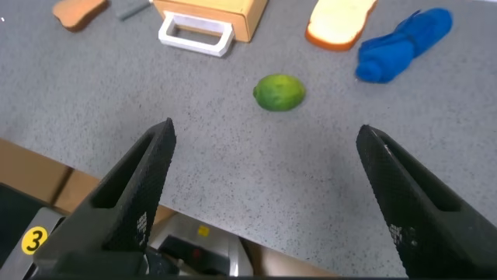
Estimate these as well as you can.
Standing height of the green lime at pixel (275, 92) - 58 millimeters
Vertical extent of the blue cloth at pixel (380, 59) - 56 millimeters
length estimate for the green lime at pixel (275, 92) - 86 millimeters
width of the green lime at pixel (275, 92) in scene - 60 millimeters
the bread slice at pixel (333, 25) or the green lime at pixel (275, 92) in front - The green lime
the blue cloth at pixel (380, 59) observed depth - 404 millimeters
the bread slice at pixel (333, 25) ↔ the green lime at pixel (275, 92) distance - 195 millimeters
